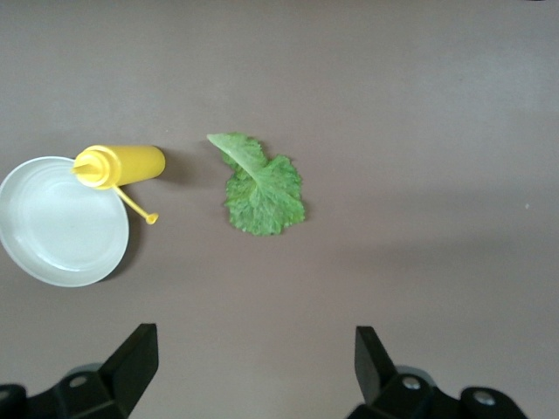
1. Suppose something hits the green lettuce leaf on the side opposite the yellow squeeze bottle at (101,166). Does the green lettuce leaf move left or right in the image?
Left
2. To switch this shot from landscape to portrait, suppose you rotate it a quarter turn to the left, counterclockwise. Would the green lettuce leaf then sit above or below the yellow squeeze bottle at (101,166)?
Above
